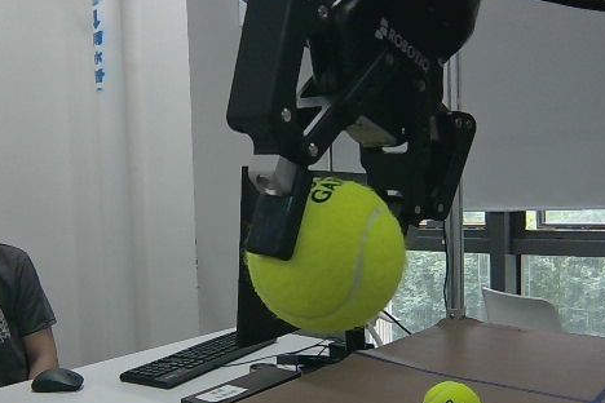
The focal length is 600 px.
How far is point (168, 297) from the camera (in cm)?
251.2
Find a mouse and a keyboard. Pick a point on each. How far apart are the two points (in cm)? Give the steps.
Mouse: at (57, 379), depth ≈ 125.3 cm
Keyboard: at (181, 366), depth ≈ 134.2 cm
Difference in the image plane ≈ 24.5 cm
Depth difference = 134.2 - 125.3 = 8.9 cm
Distance = √(difference in the image plane² + depth difference²) = √(24.5² + 8.9²) = 26.1 cm
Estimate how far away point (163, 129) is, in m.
2.461
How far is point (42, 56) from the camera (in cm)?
253.8
